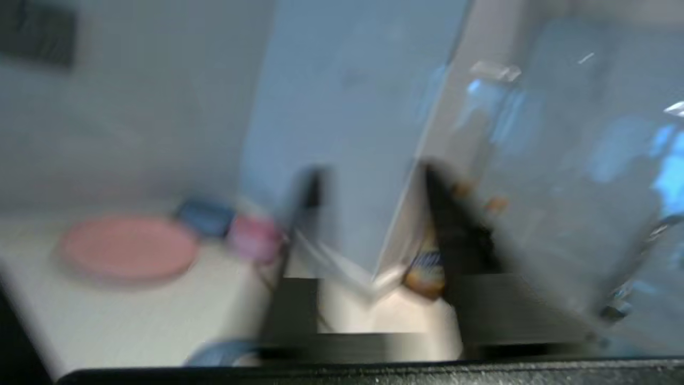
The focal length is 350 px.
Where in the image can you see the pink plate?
(128, 251)

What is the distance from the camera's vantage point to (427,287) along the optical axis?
695 mm

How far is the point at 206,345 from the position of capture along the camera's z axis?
0.423 metres

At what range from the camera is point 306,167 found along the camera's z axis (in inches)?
30.02

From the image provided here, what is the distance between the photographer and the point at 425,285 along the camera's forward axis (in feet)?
2.283

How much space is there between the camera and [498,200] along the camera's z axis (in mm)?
1109
